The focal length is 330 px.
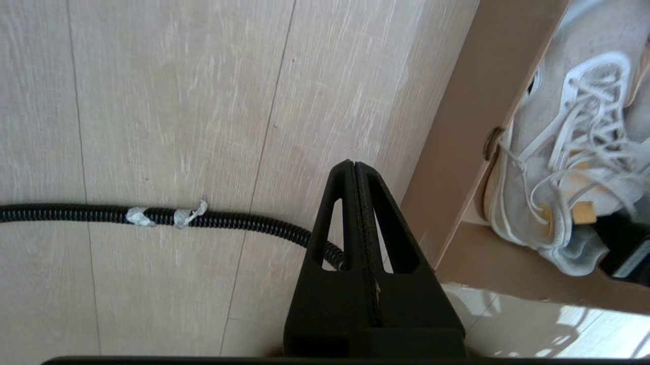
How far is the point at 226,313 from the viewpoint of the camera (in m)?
0.545

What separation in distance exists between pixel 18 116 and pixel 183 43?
221 mm

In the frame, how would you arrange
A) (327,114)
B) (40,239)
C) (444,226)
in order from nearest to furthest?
(444,226)
(327,114)
(40,239)

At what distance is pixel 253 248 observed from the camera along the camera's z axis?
476 mm

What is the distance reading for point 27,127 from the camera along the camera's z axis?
38.3cm

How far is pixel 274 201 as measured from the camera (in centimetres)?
43.3

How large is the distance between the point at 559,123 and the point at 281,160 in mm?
285

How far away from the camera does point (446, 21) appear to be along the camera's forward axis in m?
0.330

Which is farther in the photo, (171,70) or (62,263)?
(62,263)

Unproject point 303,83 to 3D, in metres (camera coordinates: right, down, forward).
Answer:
(-0.020, -0.112, 0.358)

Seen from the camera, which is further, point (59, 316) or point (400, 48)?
point (59, 316)

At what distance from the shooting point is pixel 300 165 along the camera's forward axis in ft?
1.334

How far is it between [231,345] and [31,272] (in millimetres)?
330

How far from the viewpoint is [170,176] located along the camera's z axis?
414mm

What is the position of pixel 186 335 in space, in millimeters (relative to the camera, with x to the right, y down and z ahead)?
(-237, 262, 573)

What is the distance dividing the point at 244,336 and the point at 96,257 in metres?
0.269

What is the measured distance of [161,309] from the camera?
1.768 feet

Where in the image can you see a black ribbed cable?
(153,217)
